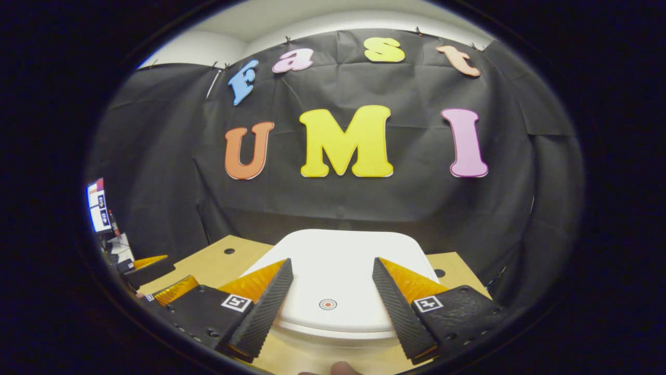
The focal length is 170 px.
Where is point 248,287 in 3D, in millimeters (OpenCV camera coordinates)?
(-61, 75, 87)

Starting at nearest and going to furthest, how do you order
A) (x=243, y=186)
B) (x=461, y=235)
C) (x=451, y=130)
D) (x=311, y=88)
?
(x=451, y=130), (x=461, y=235), (x=311, y=88), (x=243, y=186)

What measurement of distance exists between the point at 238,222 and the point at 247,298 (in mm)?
850

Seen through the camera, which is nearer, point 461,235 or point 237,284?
point 237,284

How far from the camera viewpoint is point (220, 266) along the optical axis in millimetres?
491

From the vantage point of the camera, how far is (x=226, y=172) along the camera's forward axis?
0.735 m

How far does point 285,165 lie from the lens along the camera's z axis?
0.667m

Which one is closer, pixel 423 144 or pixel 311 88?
pixel 423 144

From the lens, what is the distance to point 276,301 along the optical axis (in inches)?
3.52

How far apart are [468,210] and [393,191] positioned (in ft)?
1.083

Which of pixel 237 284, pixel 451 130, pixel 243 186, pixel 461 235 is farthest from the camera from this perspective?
pixel 243 186

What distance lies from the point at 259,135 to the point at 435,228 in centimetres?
88.0

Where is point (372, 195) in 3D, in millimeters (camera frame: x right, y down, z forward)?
(135, 6, 595)

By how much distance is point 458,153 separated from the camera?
452 mm

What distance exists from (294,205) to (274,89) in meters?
0.648

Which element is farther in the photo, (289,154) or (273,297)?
(289,154)

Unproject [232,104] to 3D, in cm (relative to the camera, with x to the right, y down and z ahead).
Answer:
(-59.9, -58.7, 68.7)

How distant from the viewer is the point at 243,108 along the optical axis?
67.6 cm

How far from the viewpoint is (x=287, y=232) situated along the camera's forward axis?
71.1 cm

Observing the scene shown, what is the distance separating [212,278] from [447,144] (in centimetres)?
102.7

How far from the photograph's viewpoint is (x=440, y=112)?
1.505 feet

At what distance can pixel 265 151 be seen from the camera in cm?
67.5

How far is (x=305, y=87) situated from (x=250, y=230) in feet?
2.743
